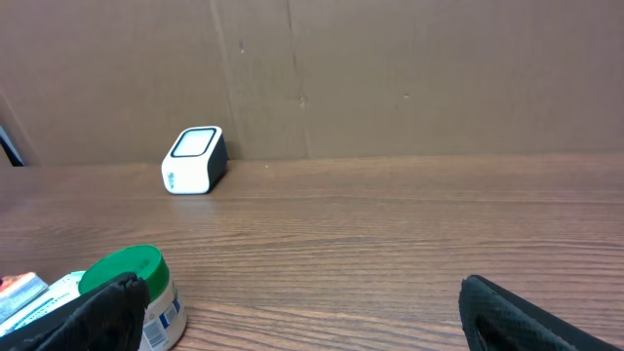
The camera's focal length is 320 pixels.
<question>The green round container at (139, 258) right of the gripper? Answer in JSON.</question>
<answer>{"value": false}</answer>
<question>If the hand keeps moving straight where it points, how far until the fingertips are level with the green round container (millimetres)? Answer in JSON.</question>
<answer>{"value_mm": 148}</answer>
